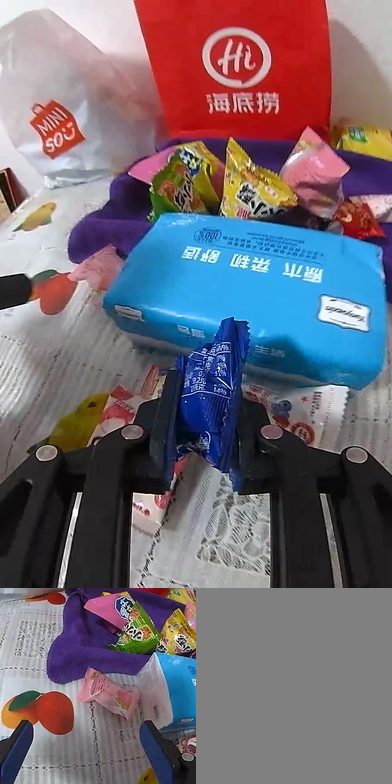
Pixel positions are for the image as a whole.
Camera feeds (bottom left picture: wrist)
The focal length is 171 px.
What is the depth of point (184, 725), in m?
0.158
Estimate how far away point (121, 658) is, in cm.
20.4
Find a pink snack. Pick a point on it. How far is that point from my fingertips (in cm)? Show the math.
Where the fingertips would meet: pixel (86, 722), depth ~ 13.1 cm
Pink snack: pixel (109, 696), depth ~ 18.5 cm
Ahead = object depth - fingertip depth = 18.5 - 13.1 = 5.4 cm
Right of the fingertips ~ 2.5 cm
Down from the fingertips ~ -1.5 cm
Distance = sqrt(ahead**2 + right**2 + down**2) = sqrt(5.4**2 + 2.5**2 + (-1.5)**2) = 6.1 cm
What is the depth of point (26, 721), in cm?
10.5
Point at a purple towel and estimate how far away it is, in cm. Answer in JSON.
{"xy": [78, 640], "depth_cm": 20.0}
